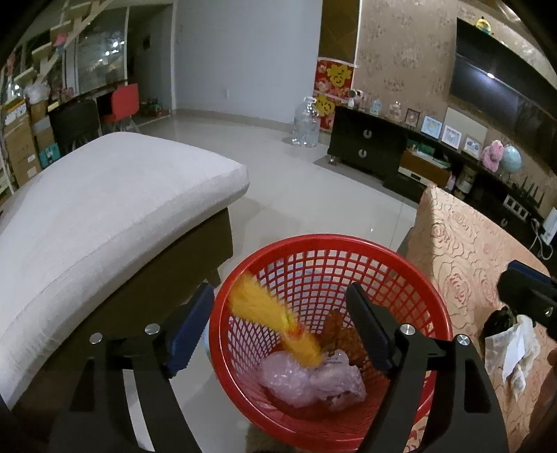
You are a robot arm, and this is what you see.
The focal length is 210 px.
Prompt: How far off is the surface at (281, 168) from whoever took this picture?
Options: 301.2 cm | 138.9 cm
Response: 138.9 cm

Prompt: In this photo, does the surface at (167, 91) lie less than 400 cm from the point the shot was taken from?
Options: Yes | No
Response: Yes

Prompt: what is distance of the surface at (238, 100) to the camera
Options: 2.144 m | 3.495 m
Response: 2.144 m

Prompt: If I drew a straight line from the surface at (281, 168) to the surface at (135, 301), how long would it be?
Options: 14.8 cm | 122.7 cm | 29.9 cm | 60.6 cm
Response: 122.7 cm

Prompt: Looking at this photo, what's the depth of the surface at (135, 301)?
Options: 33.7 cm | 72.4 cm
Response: 33.7 cm

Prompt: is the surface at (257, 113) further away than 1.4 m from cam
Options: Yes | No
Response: Yes

